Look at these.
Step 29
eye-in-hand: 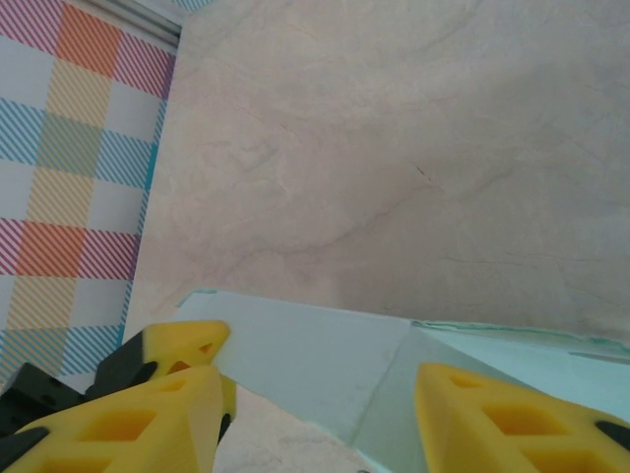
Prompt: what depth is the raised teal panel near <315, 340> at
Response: Estimated at 131 mm.

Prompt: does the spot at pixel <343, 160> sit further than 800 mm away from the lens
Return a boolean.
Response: false

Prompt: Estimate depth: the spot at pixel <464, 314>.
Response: Roughly 276 mm from the viewpoint.

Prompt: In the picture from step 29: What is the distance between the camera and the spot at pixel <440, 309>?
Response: Close to 288 mm.

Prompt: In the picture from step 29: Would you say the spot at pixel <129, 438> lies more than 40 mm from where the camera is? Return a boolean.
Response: true

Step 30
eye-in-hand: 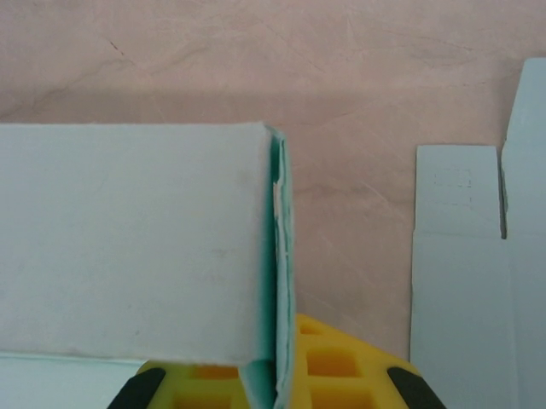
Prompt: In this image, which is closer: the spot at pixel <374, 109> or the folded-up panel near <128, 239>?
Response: It looks like the folded-up panel near <128, 239> is nearer.

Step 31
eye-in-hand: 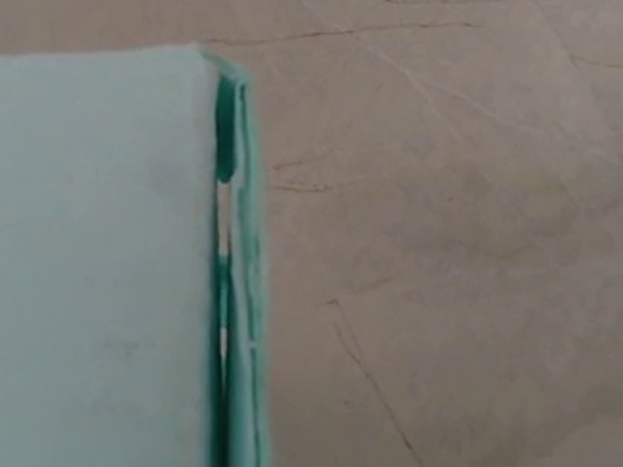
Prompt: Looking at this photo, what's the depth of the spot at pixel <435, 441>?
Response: The spot at pixel <435, 441> sits about 139 mm away.

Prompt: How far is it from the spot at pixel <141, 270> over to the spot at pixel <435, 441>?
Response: Close to 94 mm.

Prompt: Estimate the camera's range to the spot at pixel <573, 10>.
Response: Somewhere near 160 mm.

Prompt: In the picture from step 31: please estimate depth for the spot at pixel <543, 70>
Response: Approximately 157 mm.

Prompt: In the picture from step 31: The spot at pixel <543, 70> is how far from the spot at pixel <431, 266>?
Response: 46 mm or so.

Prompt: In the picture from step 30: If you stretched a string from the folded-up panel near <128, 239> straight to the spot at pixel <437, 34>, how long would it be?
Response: Approximately 203 mm.

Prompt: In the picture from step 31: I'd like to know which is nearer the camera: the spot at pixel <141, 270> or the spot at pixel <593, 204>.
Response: The spot at pixel <141, 270>, I think.

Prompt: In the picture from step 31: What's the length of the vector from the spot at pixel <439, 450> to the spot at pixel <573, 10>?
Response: I'd say 92 mm.

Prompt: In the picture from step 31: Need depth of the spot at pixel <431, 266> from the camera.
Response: I'd say 148 mm.

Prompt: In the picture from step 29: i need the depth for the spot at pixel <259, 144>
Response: Approximately 470 mm.

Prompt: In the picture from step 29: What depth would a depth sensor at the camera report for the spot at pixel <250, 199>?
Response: It's 468 mm away.

